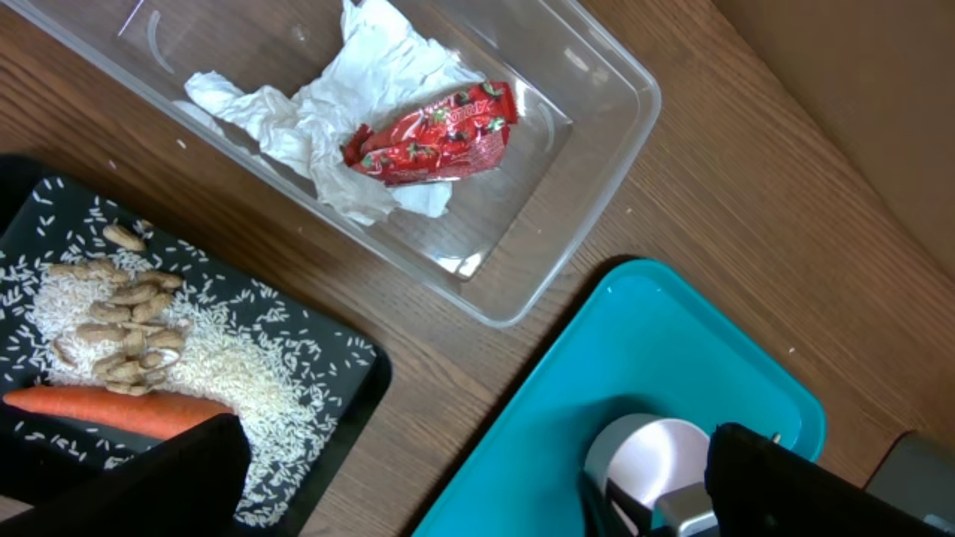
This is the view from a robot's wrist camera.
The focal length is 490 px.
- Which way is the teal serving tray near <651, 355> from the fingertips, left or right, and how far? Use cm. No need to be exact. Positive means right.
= +15
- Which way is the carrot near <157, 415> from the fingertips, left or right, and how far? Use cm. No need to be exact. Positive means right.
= -22
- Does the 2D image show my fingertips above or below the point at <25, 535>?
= above
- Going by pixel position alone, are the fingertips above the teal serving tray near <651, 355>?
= no
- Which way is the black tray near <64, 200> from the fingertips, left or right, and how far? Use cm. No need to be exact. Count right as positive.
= -27
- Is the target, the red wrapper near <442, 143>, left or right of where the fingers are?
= left
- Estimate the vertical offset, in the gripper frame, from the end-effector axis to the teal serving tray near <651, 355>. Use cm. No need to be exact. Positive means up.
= -19
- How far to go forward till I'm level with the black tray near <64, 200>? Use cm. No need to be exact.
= 22
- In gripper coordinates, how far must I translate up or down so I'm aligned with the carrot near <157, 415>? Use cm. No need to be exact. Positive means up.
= -16
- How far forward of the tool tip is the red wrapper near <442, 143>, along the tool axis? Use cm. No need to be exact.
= 24
